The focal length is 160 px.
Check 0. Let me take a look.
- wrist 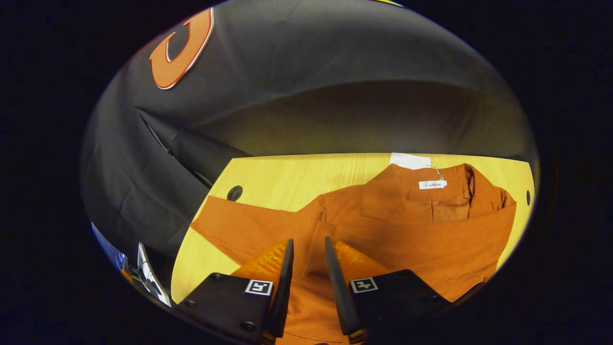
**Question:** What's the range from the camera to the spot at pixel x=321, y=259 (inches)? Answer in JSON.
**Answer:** {"estimate_in": 7.5}

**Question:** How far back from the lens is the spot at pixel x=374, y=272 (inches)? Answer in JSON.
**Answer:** {"estimate_in": 3.0}

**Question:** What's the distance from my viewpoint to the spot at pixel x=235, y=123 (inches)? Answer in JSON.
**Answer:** {"estimate_in": 11.4}

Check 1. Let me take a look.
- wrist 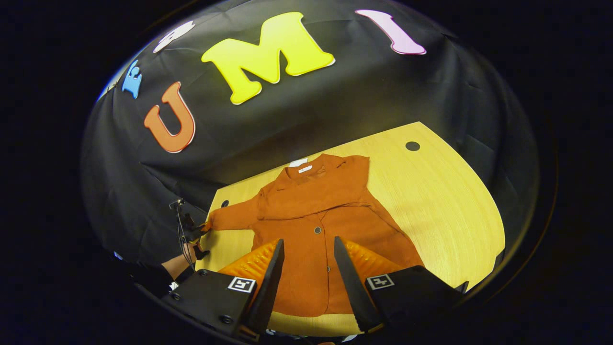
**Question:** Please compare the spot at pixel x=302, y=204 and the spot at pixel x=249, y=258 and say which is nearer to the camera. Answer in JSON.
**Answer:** {"estimate": "spot at pixel x=249, y=258"}

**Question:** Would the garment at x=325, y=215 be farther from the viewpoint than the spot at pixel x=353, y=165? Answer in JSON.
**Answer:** {"estimate": false}

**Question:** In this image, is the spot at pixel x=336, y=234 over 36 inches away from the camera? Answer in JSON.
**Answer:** {"estimate": false}

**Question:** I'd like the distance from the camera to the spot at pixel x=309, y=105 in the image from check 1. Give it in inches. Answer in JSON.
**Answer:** {"estimate_in": 18.1}

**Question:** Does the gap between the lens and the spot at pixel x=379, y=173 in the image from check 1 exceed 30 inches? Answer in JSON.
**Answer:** {"estimate": false}

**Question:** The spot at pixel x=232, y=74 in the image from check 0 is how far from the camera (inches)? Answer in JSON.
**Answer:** {"estimate_in": 6.6}

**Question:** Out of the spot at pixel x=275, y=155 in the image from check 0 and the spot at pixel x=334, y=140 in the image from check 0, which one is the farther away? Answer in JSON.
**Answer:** {"estimate": "spot at pixel x=275, y=155 in the image from check 0"}

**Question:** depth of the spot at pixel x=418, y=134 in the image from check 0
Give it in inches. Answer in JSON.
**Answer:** {"estimate_in": 8.3}

